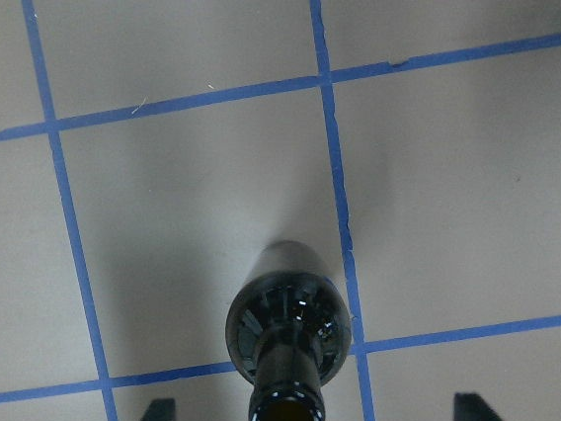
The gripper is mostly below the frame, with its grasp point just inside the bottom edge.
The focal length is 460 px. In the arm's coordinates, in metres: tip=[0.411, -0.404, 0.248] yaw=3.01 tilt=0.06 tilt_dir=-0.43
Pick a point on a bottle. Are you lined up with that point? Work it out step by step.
Bottle: pixel (286, 335)
Going straight down, the gripper lands at: (311, 396)
Offset right in the image: about -0.012 m
Offset up in the image: about 0.006 m
Image right, in the arm's axes = (cos(yaw), sin(yaw)) = (cos(3.01), sin(3.01)) = (-0.991, 0.131)
Image up, in the arm's axes = (-sin(yaw), cos(yaw)) = (-0.131, -0.991)
Move = offset right * image right + offset up * image up = -0.012 * (-0.991, 0.131) + 0.006 * (-0.131, -0.991) = (0.011, -0.008) m
Target = tip + move = (0.411, -0.404) + (0.011, -0.008) = (0.422, -0.412) m
Distance to move = sqrt(0.011^2 + (-0.008)^2) = 0.014 m
Lined up (within 0.02 m)? 0.014 < 0.02, so yes
